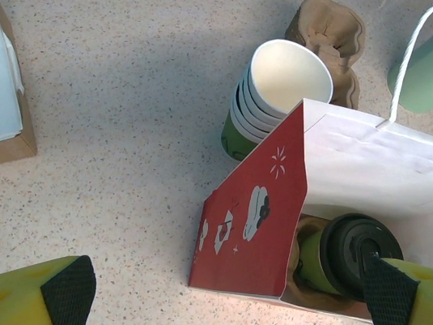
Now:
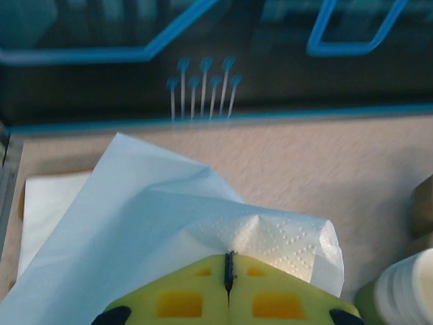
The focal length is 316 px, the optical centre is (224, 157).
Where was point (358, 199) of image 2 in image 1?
[235, 45]
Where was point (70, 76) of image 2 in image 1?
out of view
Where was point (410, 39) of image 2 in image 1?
out of view
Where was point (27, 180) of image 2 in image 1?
out of view
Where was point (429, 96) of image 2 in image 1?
out of view
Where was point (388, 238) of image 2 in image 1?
hidden
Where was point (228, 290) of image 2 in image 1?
on the gripper
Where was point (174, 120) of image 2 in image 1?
out of view
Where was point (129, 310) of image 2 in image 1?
on the gripper
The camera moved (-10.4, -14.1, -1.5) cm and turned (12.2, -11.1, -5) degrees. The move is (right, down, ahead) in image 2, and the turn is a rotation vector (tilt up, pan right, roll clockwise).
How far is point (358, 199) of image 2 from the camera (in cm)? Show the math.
In image 1: (235, 45)
Lens distortion: small
Corrected for the turn = (235, 45) rotated by (-12.2, 11.1, 5) degrees = (302, 118)
Disparity in y = 118 - 199 = -81 px
Pixels from centre = 118 - 157 = -39 px
Depth = (focal length * move down - pixels from centre * move ahead) / disparity = (316 * (-14.1) - (-39) * (-1.5)) / (-81) = (-4455.6 - 58.5) / (-81) = -4514.1 / (-81) = 55.7 cm
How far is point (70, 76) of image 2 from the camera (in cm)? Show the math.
In image 1: out of view, so can't triangulate
Estimated depth: about 49.0 cm
